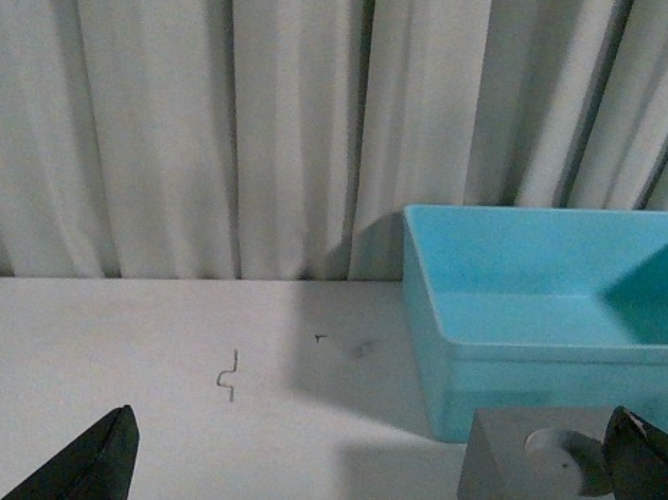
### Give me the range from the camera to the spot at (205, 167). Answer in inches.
22.6 in.

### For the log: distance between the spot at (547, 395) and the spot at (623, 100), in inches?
About 12.3 in apart.

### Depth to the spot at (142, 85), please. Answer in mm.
It's about 522 mm away.

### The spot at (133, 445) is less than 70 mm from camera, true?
nope

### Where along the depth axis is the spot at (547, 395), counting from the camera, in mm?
The spot at (547, 395) sits about 410 mm away.

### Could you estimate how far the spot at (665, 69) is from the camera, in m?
The spot at (665, 69) sits about 0.547 m away.

